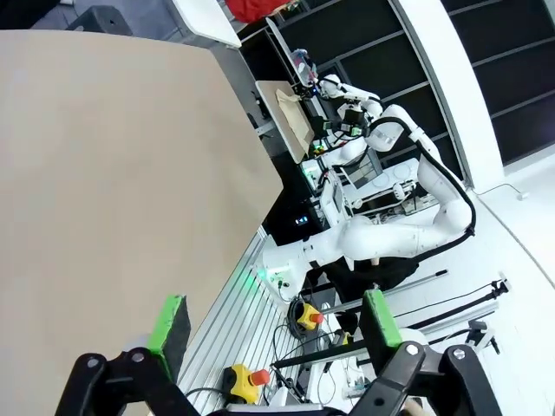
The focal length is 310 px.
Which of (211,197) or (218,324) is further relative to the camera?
(218,324)

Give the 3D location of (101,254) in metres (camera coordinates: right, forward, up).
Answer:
(-0.239, 0.383, -0.057)

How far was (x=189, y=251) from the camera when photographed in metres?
0.558

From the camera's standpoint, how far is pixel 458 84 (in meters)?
3.683

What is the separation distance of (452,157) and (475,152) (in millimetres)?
408

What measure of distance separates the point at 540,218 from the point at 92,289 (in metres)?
4.127

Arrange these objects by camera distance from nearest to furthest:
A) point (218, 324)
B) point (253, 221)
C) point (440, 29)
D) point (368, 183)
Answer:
point (218, 324)
point (253, 221)
point (368, 183)
point (440, 29)

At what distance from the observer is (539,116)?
3479mm

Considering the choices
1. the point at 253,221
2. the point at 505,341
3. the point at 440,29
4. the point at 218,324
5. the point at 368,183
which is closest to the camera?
the point at 218,324

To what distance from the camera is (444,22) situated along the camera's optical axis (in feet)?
11.101

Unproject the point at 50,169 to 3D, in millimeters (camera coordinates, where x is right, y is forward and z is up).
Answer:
(-302, 342, 58)

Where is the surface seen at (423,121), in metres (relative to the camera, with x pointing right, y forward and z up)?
(2.190, 4.219, 1.359)

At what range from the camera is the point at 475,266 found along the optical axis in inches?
115.41

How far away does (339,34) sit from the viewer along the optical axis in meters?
4.002

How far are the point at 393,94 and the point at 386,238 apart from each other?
156.08 inches

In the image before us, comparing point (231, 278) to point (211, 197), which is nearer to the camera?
point (211, 197)

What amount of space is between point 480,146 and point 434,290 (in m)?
2.419

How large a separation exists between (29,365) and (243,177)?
72.8cm

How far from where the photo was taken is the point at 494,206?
348.2 centimetres

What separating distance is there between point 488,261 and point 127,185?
3530 mm

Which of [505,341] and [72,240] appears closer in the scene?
[72,240]

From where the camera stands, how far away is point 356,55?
4075mm

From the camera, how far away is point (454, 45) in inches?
136.99
